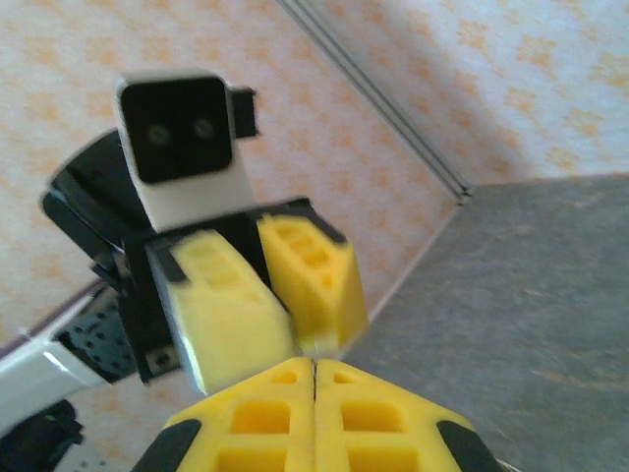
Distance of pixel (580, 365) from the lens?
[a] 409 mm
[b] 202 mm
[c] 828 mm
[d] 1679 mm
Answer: a
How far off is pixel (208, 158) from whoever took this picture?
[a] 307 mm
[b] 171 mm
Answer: b
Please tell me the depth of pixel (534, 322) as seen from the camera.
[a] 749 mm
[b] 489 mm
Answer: b
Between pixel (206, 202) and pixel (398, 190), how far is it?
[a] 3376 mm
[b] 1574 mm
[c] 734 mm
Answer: c
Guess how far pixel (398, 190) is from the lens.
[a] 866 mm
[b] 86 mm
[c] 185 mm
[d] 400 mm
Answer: a
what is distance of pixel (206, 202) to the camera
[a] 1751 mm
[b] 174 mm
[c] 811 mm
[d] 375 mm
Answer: b
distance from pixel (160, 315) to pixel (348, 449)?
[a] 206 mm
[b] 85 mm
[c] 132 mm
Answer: c
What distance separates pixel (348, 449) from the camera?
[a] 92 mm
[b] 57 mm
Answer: b
